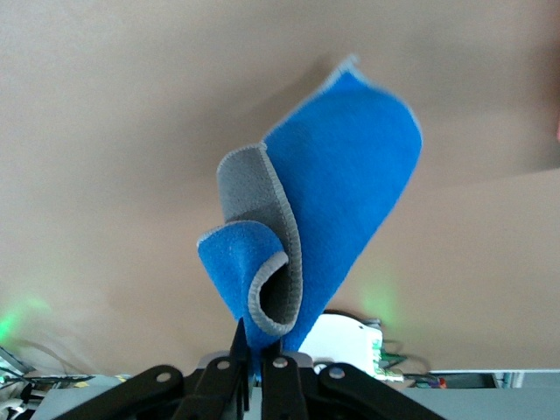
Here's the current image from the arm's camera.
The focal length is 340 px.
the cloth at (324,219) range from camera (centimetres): 19
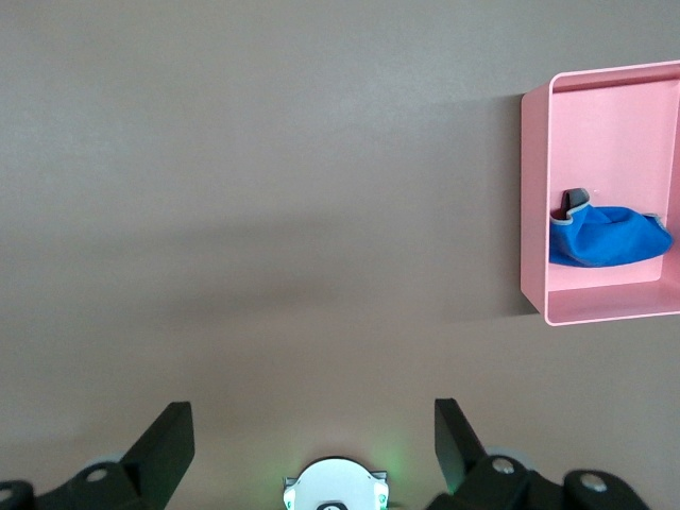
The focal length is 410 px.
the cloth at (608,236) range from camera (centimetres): 57
